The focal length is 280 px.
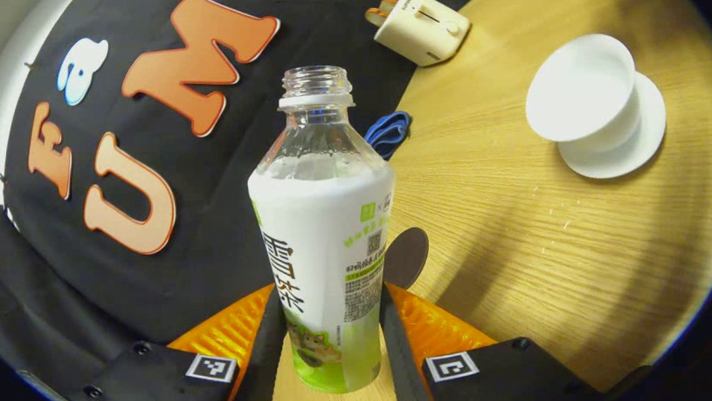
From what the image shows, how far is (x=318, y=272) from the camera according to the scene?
0.09 meters

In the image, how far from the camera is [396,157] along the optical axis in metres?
0.50

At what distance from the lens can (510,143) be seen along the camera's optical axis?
8.47 inches

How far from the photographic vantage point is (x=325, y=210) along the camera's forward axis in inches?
3.05

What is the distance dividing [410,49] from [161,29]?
1.980 ft

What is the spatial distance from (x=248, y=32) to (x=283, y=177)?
62.8 centimetres

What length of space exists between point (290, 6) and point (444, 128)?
0.49 meters

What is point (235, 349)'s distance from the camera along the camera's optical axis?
0.244 feet

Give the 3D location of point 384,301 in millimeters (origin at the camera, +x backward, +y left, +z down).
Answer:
(-120, -14, 53)

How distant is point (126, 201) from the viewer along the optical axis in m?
0.50

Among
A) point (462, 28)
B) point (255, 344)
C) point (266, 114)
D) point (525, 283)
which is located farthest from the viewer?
point (266, 114)

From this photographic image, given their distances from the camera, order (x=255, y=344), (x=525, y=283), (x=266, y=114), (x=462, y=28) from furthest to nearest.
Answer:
(x=266, y=114), (x=462, y=28), (x=525, y=283), (x=255, y=344)

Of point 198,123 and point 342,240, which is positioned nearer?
point 342,240

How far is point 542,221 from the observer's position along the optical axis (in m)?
0.15

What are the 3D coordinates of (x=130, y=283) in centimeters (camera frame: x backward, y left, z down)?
(-53.1, 59.1, 28.0)

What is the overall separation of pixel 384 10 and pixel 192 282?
2.822 ft

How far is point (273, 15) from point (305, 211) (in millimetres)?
656

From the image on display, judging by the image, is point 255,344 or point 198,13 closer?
point 255,344

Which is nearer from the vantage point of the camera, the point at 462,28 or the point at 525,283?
the point at 525,283

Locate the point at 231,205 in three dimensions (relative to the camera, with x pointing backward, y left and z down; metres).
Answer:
(-0.568, 0.274, 0.017)

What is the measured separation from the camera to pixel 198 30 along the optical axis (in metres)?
0.45

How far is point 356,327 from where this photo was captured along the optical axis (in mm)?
103

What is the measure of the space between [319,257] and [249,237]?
0.56m
